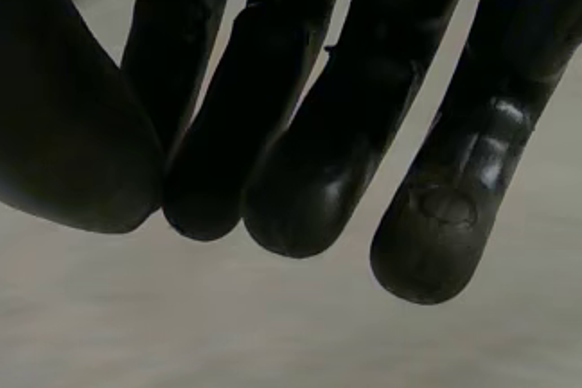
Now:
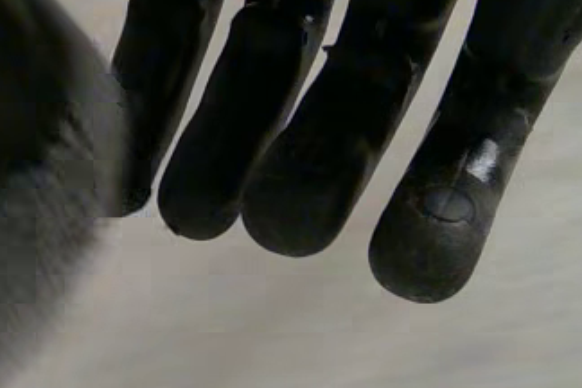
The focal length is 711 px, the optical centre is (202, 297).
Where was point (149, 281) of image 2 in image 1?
[295, 341]
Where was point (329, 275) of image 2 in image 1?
[477, 380]
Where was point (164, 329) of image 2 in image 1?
out of view
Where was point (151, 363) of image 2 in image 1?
out of view
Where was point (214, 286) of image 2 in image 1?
[357, 362]
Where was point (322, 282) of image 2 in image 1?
[468, 386]
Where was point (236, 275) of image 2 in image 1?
[381, 357]
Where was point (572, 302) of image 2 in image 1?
out of view
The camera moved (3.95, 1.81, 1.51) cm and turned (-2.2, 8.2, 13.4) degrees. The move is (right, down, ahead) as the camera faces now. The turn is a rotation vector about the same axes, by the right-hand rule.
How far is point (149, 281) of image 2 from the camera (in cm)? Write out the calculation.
Same point in image 1: (295, 341)
Lens distortion: small
Without the rotation = (295, 341) rotated by (2.2, -8.2, -13.4) degrees = (198, 303)
Shift in x = 198 - 149 = 49 px
Pixels from centre = 198 - 202 = -4 px
Depth = (focal length · move right - pixels from centre · move ahead) / shift = (711 · 3.95 - (-4) · 1.51) / 49 = (2808.45 - (-6.04)) / 49 = 2814.49 / 49 = 57.4 cm
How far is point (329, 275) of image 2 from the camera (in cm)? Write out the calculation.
Same point in image 1: (477, 380)
Lens distortion: small
Without the rotation = (477, 380) rotated by (2.2, -8.2, -13.4) degrees = (374, 298)
Shift in x = 374 - 329 = 45 px
Pixels from centre = 374 - 202 = 172 px
Depth = (focal length · move right - pixels from centre · move ahead) / shift = (711 · 3.95 - 172 · 1.51) / 45 = (2808.45 - 259.72) / 45 = 2548.73 / 45 = 56.6 cm
